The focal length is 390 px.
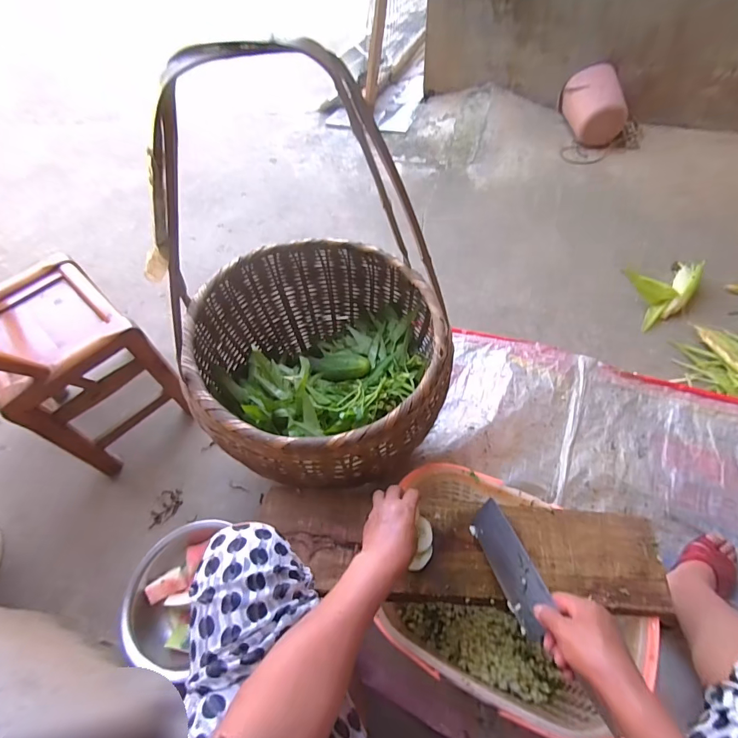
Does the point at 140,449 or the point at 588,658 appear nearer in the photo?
the point at 588,658

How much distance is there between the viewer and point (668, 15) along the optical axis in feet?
5.192

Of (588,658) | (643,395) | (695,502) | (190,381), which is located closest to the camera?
(588,658)

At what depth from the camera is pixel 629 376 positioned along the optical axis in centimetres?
105.1

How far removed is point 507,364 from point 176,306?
83.4 cm

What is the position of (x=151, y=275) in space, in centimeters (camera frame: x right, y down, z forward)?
(-33.5, -14.4, 60.5)

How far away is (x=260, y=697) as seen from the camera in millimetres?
327

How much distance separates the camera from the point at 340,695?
1.166ft

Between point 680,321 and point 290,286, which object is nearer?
point 290,286

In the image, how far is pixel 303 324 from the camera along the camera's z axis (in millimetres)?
1046

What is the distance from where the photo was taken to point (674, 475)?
89.0cm

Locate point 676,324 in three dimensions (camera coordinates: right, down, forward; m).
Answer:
(0.892, -0.128, 1.140)

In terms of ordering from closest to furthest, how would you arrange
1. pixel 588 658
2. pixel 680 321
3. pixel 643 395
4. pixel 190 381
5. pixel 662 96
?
pixel 588 658
pixel 190 381
pixel 643 395
pixel 680 321
pixel 662 96

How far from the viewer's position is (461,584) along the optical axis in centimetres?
57.5

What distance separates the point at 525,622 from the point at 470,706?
32.4 centimetres

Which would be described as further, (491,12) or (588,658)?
(491,12)

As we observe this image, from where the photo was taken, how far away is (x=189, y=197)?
1.814 m

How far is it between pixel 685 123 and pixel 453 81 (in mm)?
1096

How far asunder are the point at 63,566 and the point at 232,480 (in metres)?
0.411

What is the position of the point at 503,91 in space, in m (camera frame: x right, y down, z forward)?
(0.649, -1.342, 1.899)

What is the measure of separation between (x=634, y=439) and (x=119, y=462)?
1.270 meters

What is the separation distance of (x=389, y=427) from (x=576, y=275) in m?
1.065

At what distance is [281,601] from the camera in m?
0.413
